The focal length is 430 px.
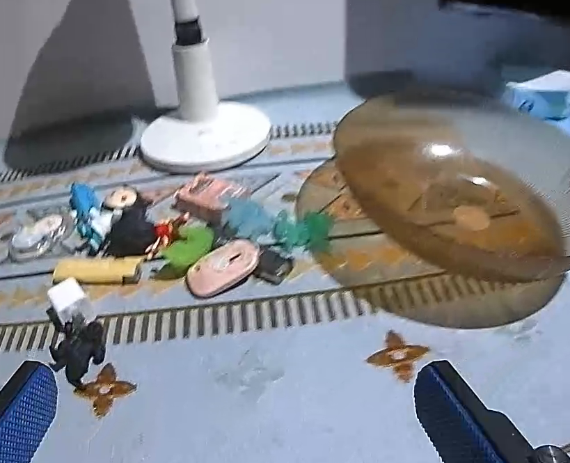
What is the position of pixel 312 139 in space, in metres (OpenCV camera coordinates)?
(0.034, -0.109, 0.505)

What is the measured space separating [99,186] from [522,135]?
1.568ft

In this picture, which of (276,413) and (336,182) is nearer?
(276,413)

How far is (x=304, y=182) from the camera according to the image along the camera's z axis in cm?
43.6

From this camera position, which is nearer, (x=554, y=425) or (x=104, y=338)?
(x=554, y=425)

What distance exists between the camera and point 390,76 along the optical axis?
0.590 metres

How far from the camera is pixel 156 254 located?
1.169ft

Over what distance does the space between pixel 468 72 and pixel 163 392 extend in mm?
617

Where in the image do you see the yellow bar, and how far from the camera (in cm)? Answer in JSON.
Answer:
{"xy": [99, 271], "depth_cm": 32.9}

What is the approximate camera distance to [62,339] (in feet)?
0.941

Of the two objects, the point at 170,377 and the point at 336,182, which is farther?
the point at 336,182

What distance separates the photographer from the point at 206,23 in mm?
506

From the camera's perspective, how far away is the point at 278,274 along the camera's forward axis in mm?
327

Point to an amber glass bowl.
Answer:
[472, 194]

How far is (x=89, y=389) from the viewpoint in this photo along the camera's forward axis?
25.4 centimetres

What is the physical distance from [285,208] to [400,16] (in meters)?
0.351

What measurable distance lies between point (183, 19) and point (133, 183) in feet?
0.649

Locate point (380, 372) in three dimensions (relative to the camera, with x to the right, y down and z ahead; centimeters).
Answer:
(6.4, 9.2, 26.7)

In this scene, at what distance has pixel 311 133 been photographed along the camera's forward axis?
0.518 m
